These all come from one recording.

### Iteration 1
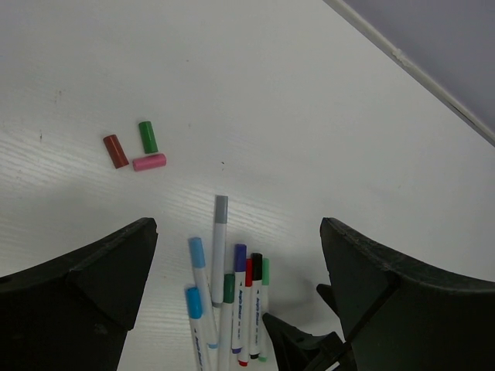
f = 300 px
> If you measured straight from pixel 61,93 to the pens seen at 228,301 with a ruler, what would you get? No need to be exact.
26 centimeters
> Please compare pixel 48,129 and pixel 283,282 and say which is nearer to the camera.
Pixel 48,129
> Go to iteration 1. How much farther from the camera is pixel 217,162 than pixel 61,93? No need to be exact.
7 centimeters
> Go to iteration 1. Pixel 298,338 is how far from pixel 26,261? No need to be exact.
25 centimeters

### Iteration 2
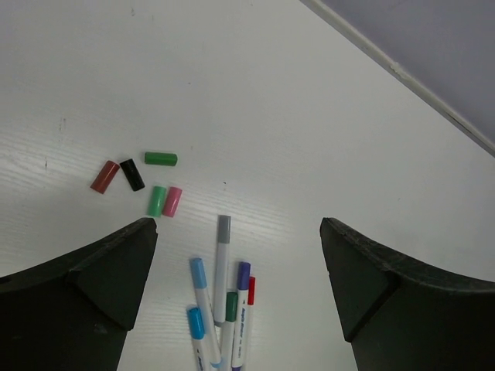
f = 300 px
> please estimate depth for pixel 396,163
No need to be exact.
50 centimeters
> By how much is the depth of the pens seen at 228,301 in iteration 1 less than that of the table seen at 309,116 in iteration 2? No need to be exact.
7 centimeters
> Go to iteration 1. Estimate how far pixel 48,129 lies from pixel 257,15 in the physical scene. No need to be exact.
26 centimeters

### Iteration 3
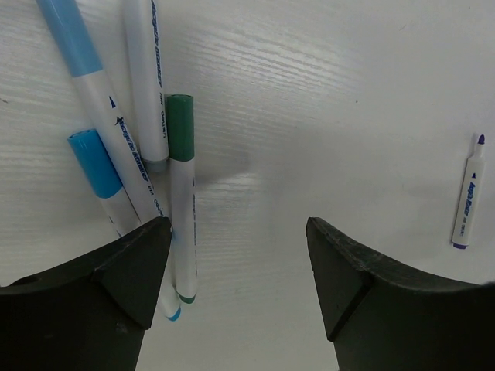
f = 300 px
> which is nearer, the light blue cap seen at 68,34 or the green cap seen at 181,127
The light blue cap
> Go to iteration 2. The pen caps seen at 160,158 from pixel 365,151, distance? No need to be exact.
31 centimeters
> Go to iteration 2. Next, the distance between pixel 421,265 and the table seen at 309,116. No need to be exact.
34 centimeters

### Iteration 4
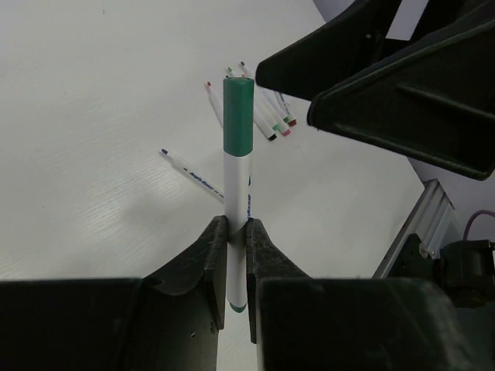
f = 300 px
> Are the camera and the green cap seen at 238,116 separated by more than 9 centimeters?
Yes
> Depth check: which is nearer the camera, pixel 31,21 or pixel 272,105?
Pixel 31,21
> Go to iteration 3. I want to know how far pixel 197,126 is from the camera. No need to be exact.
15 centimeters
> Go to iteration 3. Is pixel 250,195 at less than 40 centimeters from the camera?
Yes

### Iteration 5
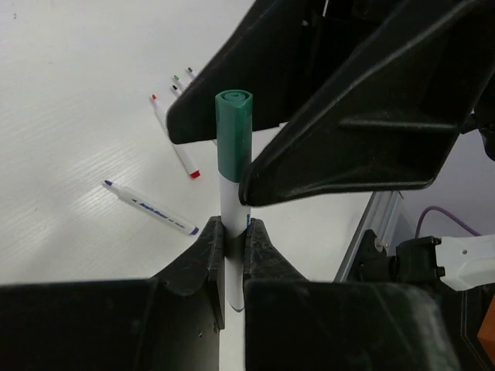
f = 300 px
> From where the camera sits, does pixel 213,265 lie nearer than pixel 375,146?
Yes
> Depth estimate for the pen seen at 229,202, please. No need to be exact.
11 centimeters
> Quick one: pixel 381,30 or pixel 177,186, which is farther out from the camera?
Pixel 177,186

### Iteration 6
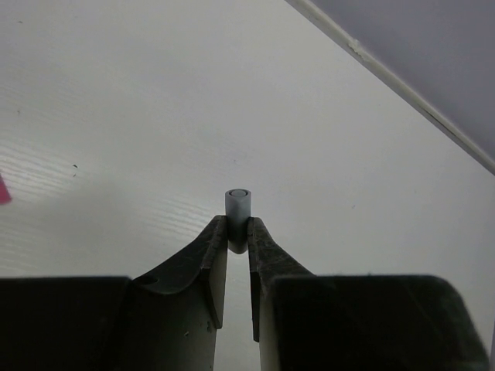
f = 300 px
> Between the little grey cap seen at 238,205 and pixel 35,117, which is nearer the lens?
The little grey cap seen at 238,205
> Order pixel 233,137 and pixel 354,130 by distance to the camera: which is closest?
Pixel 233,137
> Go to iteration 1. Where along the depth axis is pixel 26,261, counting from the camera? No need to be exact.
25 centimeters
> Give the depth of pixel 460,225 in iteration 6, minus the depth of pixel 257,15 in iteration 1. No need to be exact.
17 centimeters
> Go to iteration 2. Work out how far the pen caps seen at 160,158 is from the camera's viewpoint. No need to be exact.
30 centimeters
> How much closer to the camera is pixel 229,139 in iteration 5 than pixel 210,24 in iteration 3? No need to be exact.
4 centimeters
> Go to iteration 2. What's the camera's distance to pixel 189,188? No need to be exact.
32 centimeters
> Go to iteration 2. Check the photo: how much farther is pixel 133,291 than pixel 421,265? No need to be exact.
4 centimeters
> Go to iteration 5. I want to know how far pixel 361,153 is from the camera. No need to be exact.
11 centimeters
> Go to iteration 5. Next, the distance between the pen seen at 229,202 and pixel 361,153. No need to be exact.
5 centimeters
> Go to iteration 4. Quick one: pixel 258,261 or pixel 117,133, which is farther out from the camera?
Pixel 117,133
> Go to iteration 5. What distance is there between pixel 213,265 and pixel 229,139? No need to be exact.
4 centimeters
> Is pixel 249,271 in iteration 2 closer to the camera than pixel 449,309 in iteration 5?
Yes
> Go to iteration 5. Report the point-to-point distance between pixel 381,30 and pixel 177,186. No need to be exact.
30 centimeters
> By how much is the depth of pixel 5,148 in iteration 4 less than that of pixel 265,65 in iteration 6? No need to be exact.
7 centimeters
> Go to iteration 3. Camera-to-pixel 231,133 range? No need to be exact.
16 centimeters
